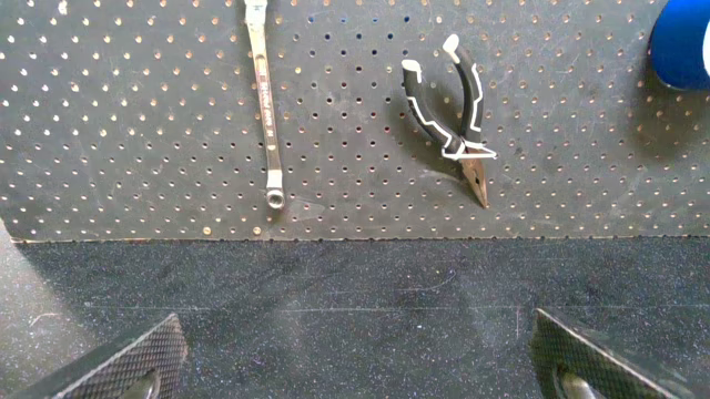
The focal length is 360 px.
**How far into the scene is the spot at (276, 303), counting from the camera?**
About 30.5 cm.

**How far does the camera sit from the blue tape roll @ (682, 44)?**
About 27.6 cm.

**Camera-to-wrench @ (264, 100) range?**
About 31.5 cm from the camera.

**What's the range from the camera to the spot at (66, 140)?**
33.6 cm or so.

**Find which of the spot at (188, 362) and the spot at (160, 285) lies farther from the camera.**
The spot at (160, 285) is farther.

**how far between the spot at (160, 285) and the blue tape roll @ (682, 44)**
They're about 47.4 cm apart.

